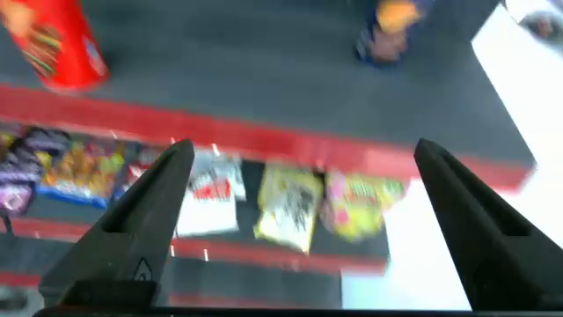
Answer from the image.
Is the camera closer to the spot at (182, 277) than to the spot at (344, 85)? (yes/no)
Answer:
No
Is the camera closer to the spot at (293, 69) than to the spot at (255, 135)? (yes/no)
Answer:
No
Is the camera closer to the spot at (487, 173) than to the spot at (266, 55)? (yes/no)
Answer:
Yes
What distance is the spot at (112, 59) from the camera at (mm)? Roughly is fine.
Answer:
354 millimeters or so.
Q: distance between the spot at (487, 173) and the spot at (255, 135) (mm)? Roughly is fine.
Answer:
282 millimeters or so.
